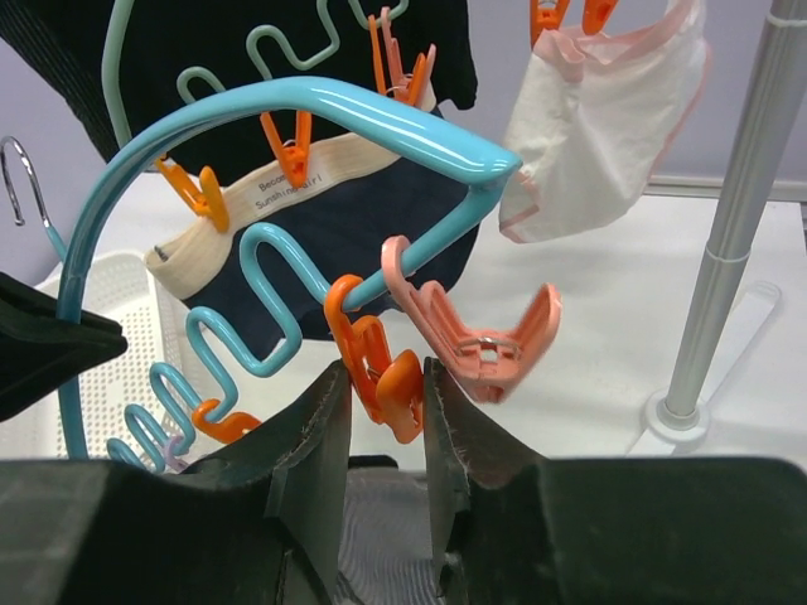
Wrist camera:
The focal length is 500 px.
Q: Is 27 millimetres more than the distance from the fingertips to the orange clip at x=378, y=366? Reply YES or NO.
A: YES
